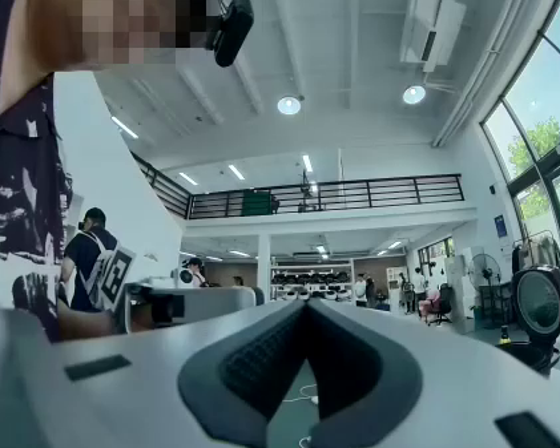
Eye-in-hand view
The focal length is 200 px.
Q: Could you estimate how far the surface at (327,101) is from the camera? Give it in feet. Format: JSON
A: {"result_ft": 16.7}
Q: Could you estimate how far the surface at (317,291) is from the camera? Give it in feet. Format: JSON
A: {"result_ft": 14.7}
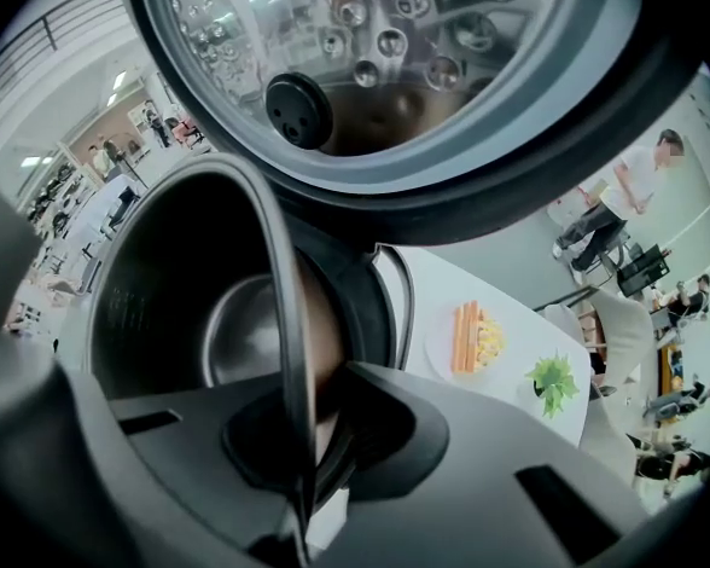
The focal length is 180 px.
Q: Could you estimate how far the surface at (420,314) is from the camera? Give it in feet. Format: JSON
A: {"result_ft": 1.0}
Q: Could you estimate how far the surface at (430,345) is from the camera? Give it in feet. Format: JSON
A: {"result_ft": 1.0}
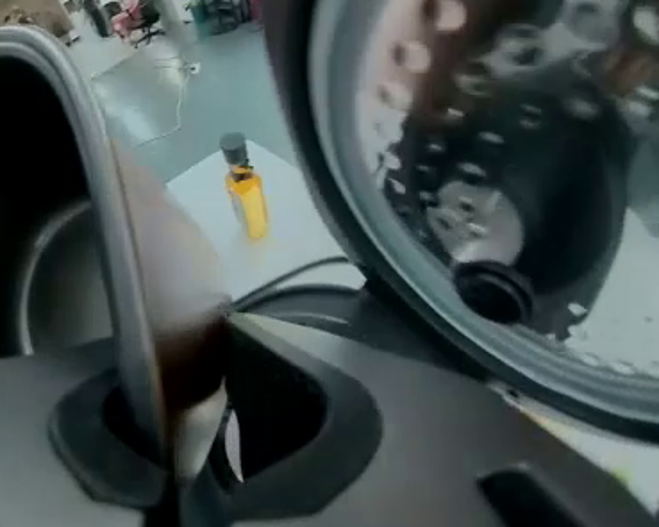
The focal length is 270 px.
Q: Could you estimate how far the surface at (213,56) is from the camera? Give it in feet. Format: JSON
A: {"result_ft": 6.8}
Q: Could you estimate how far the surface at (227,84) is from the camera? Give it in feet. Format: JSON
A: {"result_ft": 5.9}
